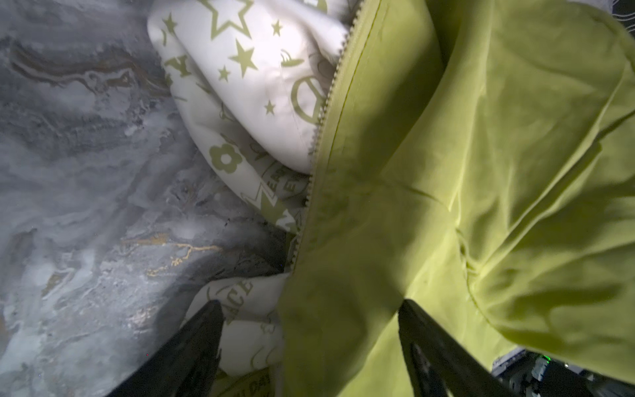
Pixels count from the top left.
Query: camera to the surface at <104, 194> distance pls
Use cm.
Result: 13.4 cm
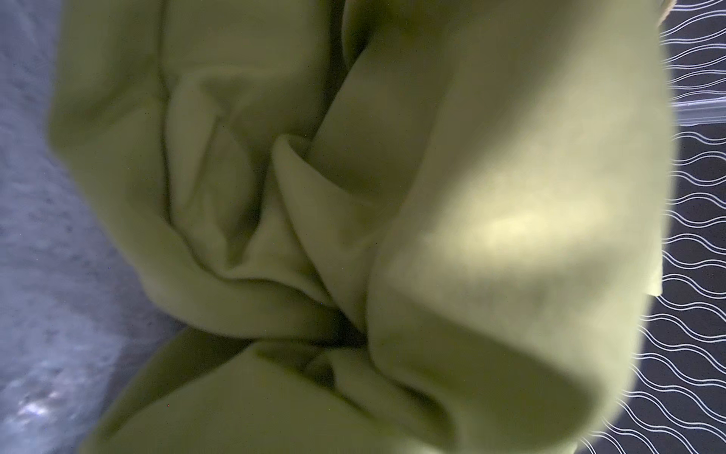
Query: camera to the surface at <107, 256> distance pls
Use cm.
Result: 7.2 cm
